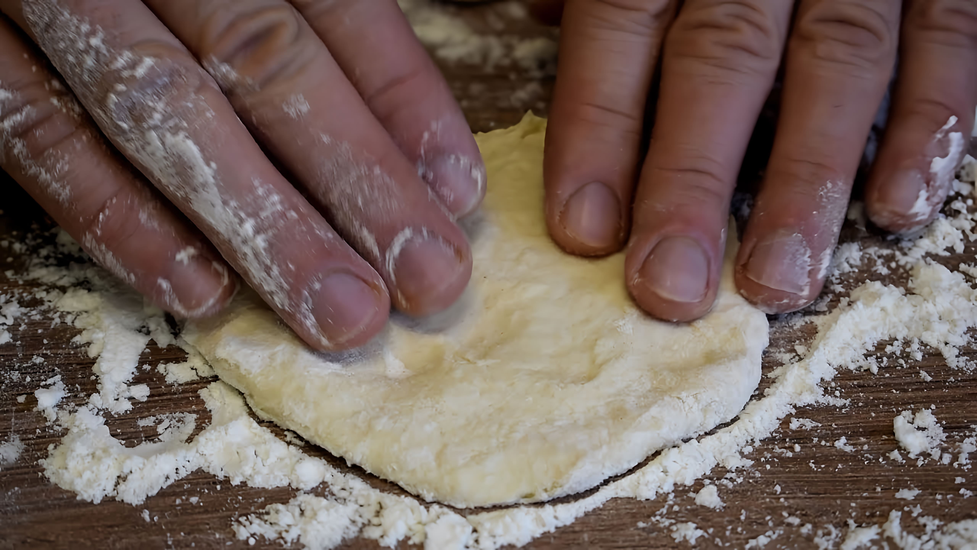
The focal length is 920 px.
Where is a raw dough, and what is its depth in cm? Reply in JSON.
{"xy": [505, 366], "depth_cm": 19.1}
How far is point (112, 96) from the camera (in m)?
0.177
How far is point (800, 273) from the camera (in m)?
0.200
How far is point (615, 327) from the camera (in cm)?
19.7
